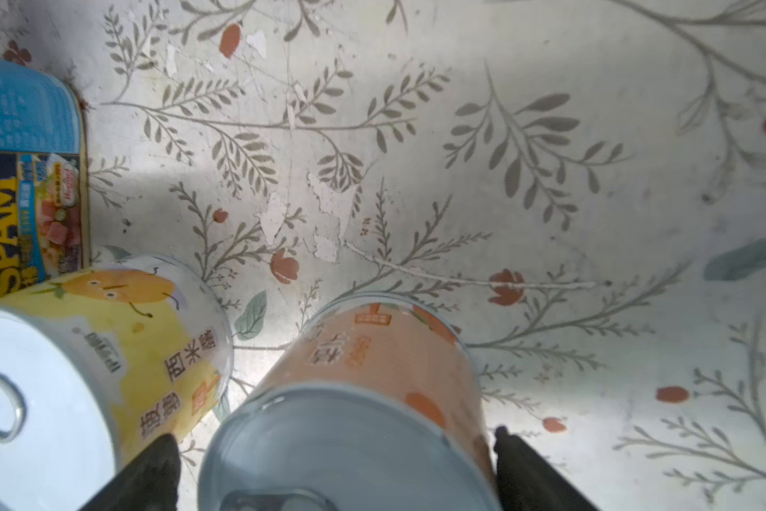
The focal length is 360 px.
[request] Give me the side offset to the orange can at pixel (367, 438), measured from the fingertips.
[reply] I'd say 0.7 cm to the right.
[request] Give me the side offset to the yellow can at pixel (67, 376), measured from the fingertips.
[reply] I'd say 7.2 cm to the left.
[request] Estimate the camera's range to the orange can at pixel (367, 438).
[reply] It's roughly 7.6 cm from the lens.
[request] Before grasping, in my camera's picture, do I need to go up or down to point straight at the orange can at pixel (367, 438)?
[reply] Go up.
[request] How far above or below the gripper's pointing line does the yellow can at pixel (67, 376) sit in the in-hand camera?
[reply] 1.5 cm up.
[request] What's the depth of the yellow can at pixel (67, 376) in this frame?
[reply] Depth: 9.8 cm.
